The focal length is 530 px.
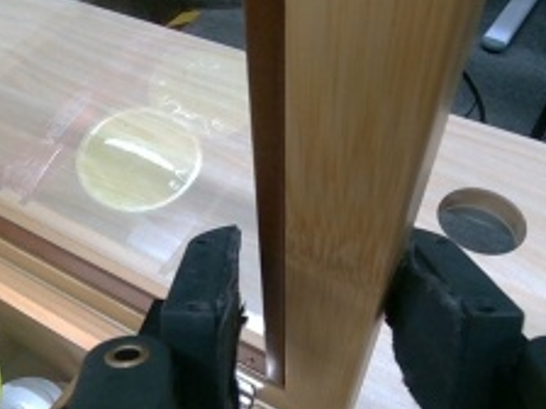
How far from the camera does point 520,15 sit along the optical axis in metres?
1.595

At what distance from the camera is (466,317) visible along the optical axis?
7.1 centimetres

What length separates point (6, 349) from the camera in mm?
210

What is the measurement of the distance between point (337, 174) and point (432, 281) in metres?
0.024

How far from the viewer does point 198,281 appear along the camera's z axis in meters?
0.081

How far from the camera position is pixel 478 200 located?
32.0cm

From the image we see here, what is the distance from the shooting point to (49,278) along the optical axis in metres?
0.186

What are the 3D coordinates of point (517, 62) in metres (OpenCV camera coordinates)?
(0.679, -0.394, 1.490)

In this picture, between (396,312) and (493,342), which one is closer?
(493,342)

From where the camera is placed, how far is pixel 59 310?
0.181 m

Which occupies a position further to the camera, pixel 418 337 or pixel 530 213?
pixel 530 213

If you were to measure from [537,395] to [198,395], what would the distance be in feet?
0.145

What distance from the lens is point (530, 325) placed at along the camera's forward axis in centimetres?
26.0

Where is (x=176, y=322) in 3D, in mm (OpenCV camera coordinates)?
(-13, 16, 72)

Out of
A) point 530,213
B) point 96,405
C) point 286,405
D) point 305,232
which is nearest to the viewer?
point 96,405

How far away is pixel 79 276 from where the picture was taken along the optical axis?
7.06 inches

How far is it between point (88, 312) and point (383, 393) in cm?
13.7

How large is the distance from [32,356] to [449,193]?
24.0 cm

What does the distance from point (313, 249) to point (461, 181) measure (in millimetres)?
265

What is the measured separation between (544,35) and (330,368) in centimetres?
174.8

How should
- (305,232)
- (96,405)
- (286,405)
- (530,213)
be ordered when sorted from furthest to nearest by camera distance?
1. (530,213)
2. (286,405)
3. (305,232)
4. (96,405)

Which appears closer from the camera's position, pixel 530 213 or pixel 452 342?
pixel 452 342

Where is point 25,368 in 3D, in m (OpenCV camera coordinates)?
(-0.101, 0.067, 0.212)
